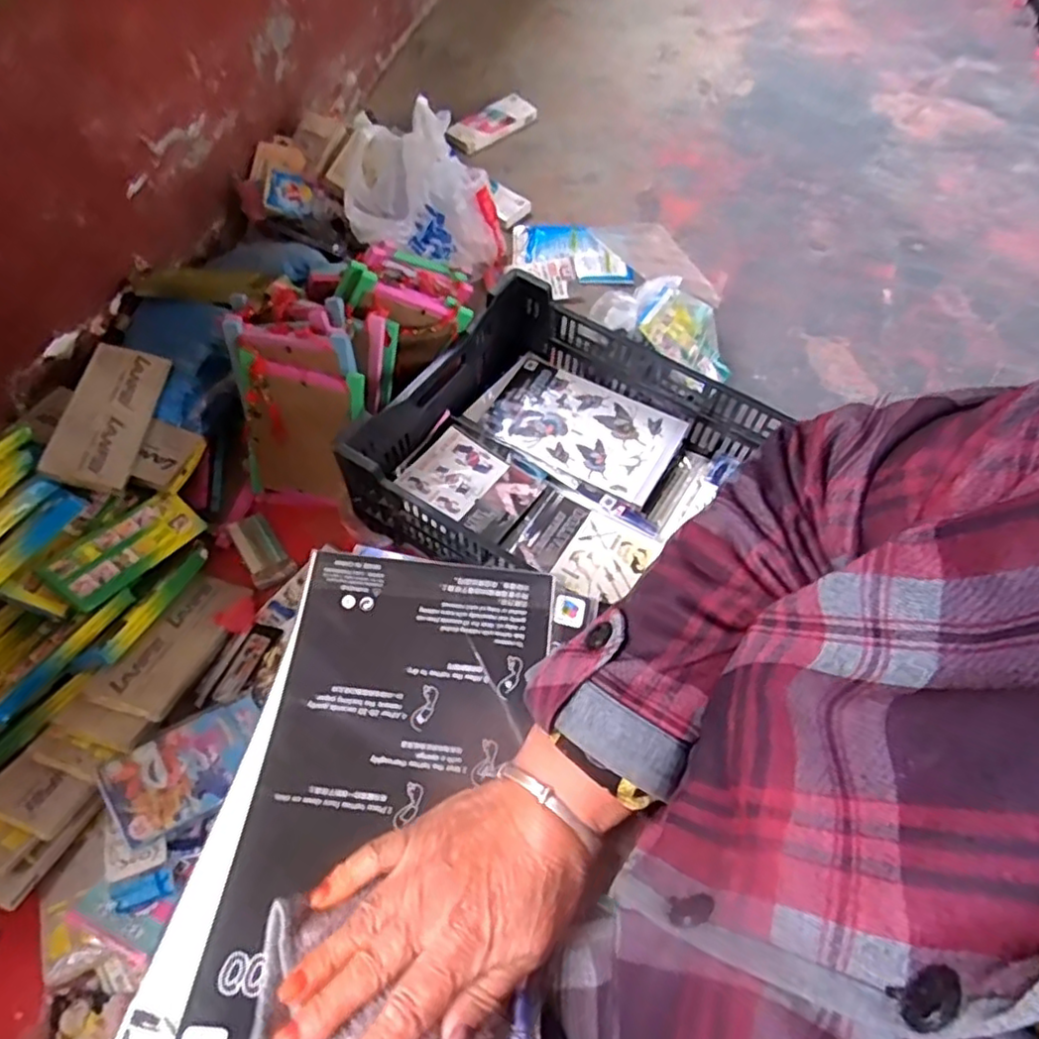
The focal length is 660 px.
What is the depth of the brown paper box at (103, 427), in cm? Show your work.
Opposite edges: (126, 348), (72, 487)
Physical span: about 18.7 cm
Span in pixels = sqrt((126 - 72)^2 + (487 - 348)^2) = 149 px
Depth = focal length * physical span / span in pixels = 660 * 18.7 / 149 = 82.8 cm
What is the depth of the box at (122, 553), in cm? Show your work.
Opposite edges: (56, 594), (187, 504)
Physical span: about 19.2 cm
Span in pixels = sqrt((187 - 56)^2 + (594 - 504)^2) = 159 px
Depth = focal length * physical span / span in pixels = 660 * 19.2 / 159 = 79.7 cm
